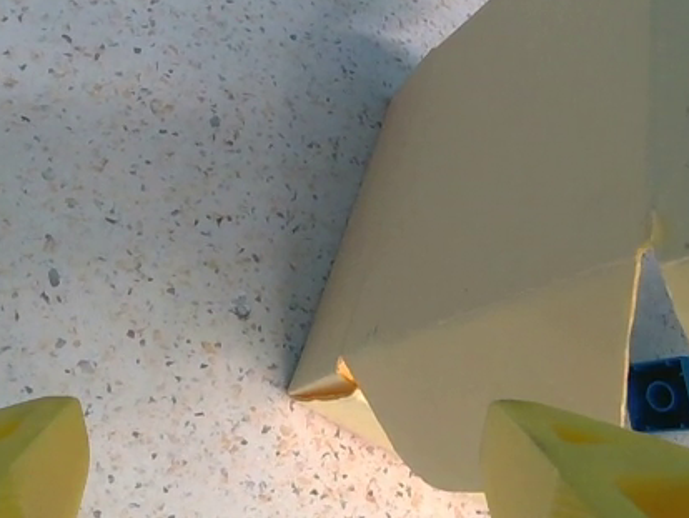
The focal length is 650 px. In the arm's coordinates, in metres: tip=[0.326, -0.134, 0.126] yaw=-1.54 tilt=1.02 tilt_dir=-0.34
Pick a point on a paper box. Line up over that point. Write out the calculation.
Paper box: at (613, 112)
Where the gripper would land: (79, 464)
Error right in the image ≈ 0.069 m
Error up in the image ≈ 0.066 m
Image right, in the arm's axes = (cos(yaw), sin(yaw)) = (cos(-1.54), sin(-1.54)) = (0.031, -1.000)
Image up, in the arm's axes = (-sin(yaw), cos(yaw)) = (1.000, 0.031)
Move = error right * image right + error up * image up = 0.069 * (0.031, -1.000) + 0.066 * (1.000, 0.031) = (0.068, -0.067) m
Target = tip + move = (0.326, -0.134) + (0.068, -0.067) = (0.394, -0.201) m
Distance to move = sqrt(0.068^2 + (-0.067)^2) = 0.095 m
Already lined up (within 0.02 m)? 0.095 >= 0.02, so no
